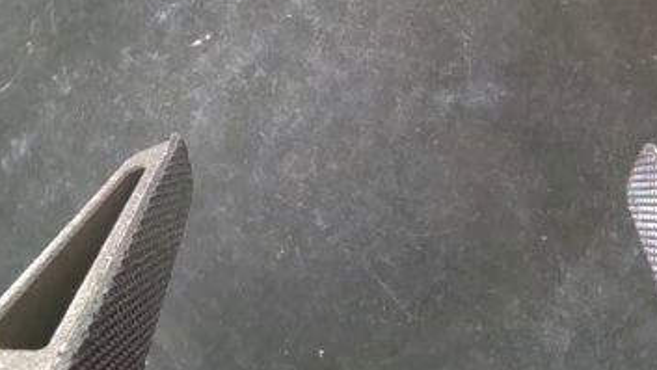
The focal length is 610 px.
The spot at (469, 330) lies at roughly 21.6 cm from the camera.
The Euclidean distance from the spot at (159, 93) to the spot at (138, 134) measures 2.2 cm.
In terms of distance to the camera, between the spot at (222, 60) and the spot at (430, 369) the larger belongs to the spot at (222, 60).
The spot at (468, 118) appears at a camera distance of 24.0 cm.
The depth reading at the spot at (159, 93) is 30.0 cm.
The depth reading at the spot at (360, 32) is 27.0 cm.
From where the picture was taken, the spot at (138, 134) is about 29.7 cm away.
